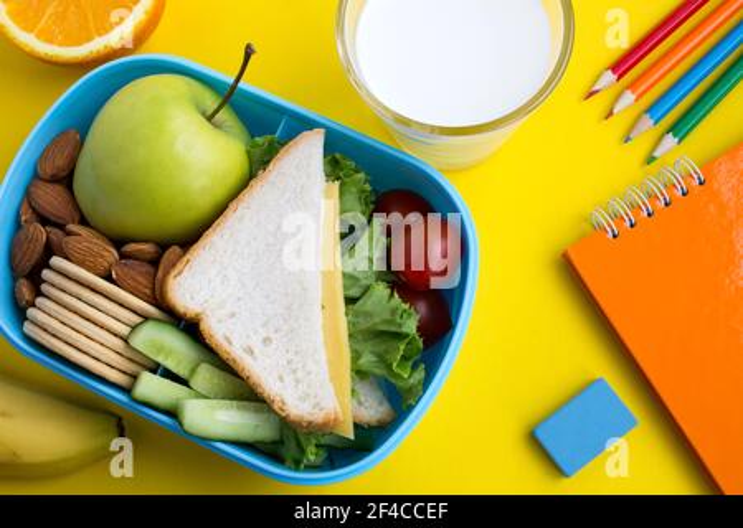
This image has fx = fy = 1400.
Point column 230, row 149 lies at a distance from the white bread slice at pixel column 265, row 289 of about 63 millimetres.
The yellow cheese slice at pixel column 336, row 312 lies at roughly 595 millimetres from the camera.
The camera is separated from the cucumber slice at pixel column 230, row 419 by 599 millimetres.
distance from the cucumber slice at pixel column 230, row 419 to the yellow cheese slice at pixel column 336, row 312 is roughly 65 millimetres
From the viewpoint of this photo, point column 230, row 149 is 606 millimetres away.
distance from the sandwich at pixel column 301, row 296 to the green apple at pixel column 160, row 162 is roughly 83 millimetres
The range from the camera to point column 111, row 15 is 637 millimetres.
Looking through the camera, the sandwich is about 605 millimetres away.
